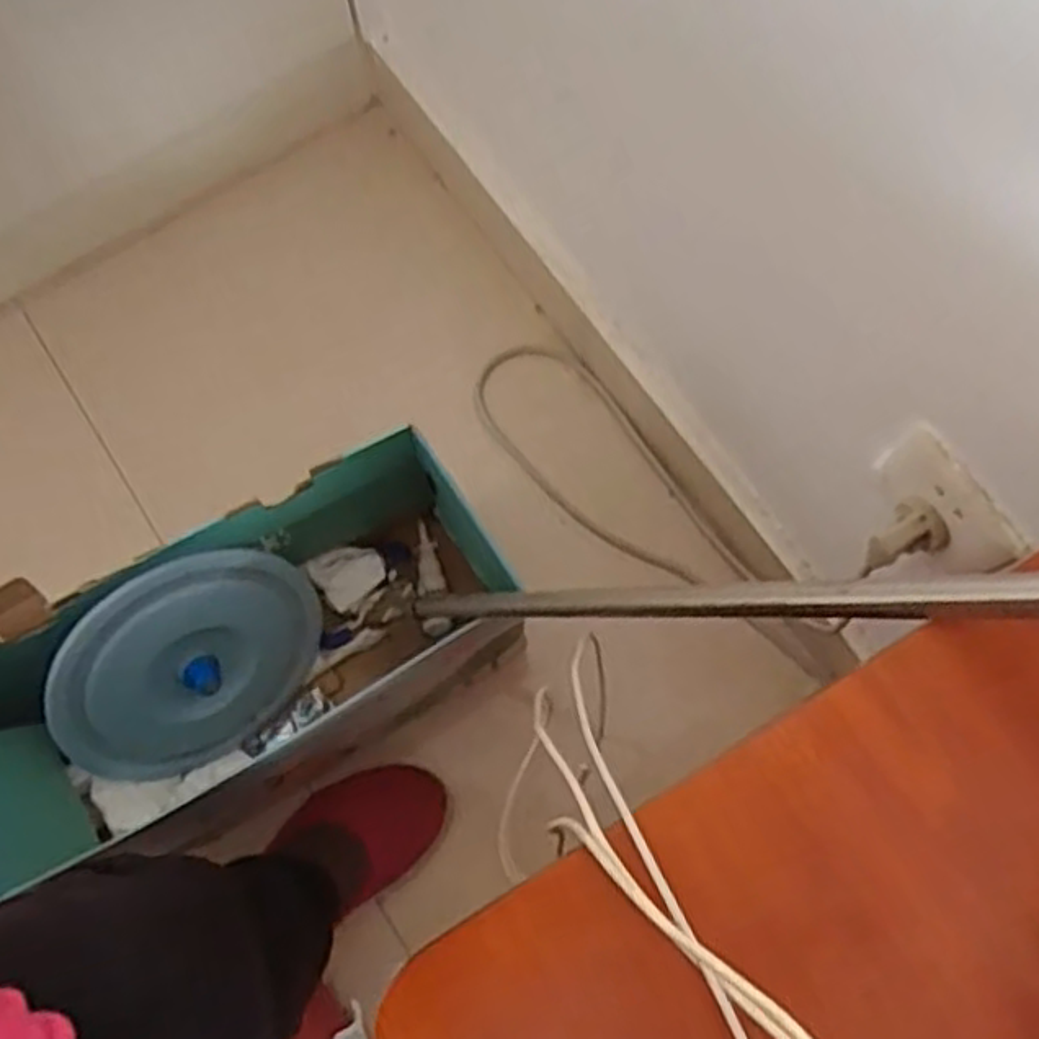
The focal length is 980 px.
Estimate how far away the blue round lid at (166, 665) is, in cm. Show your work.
Edges: (48, 734), (316, 592)
Physical size: about 23.5 cm
Apparent size = sqrt((316 - 48)^2 + (734 - 592)^2) = 303 px
Distance = focal length * physical size / apparent size = 980 * 23.5 / 303 = 76.0 cm
